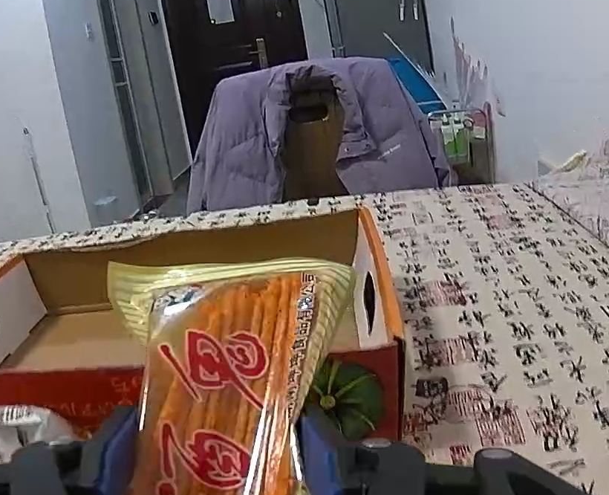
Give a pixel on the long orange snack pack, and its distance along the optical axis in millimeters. (x=225, y=406), 136 millimeters
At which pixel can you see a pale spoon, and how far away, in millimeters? Can't see any pale spoon.
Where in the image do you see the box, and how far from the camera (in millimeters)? (x=39, y=391), 266 millimeters
